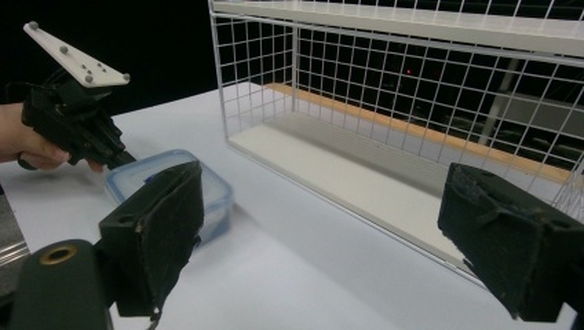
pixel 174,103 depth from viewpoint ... 0.62m
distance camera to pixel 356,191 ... 0.35m
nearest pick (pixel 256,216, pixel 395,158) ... pixel 256,216
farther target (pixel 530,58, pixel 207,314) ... pixel 207,314
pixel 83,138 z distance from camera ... 0.31m
